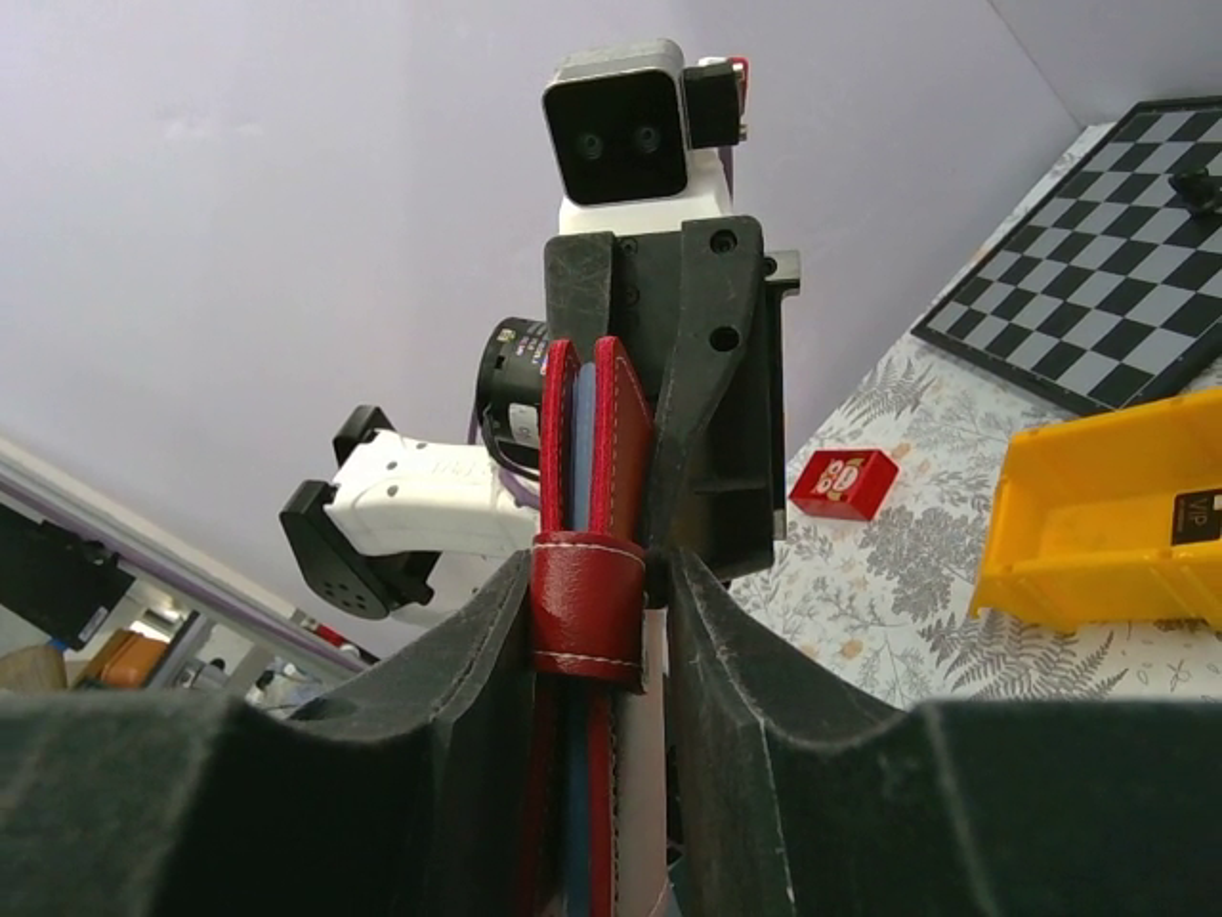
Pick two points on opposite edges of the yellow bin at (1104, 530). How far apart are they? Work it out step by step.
Actual size ≈ 13.2 cm
Edges: (1095, 417), (1095, 621)
Apparent size = 621 − 417 = 204 px
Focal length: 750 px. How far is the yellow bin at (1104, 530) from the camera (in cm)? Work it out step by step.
Depth = focal length × actual size / apparent size = 750 × 13.2 / 204 = 48.5 cm
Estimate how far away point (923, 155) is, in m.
0.85
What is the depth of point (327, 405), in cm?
81.5
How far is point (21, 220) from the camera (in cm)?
71.0
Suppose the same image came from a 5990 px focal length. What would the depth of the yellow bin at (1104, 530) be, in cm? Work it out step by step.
Depth = focal length × actual size / apparent size = 5990 × 13.2 / 204 = 387.6 cm
